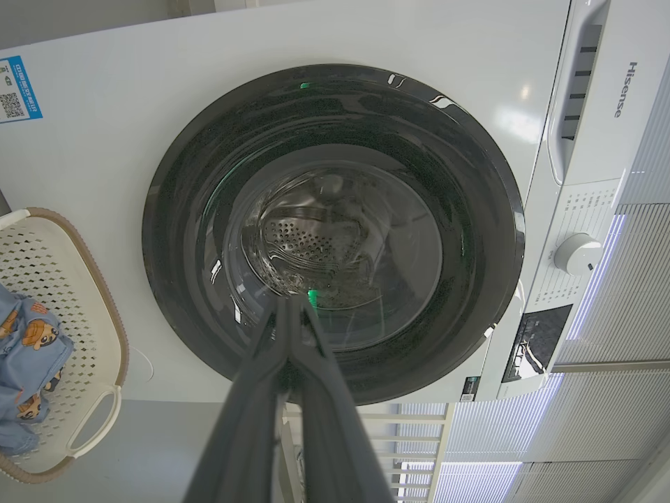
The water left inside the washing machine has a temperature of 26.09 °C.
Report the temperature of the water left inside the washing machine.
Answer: The water left inside the washing machine is at 26.09 °C.
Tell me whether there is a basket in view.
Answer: Yes, there is a basket in view.
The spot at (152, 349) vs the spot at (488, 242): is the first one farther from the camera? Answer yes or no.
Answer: Yes
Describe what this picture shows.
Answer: A dark gripper points toward the round door of a white Hisense front-loading washing machine, with a basket holding blue patterned fabric beside it.
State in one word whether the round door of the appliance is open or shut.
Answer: Shut
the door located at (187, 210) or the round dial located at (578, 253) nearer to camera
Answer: The door
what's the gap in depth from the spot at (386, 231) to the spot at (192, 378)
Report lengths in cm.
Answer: About 10 cm
